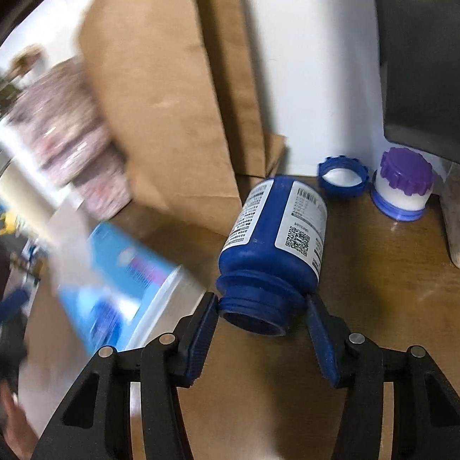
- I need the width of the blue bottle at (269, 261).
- 6.0 centimetres.
